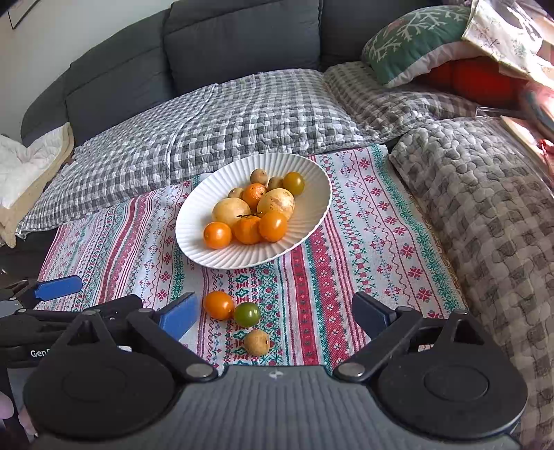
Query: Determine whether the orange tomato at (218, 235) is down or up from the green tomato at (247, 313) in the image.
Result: Up.
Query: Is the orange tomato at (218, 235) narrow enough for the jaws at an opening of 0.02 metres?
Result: No.
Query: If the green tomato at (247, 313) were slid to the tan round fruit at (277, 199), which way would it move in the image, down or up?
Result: Up.
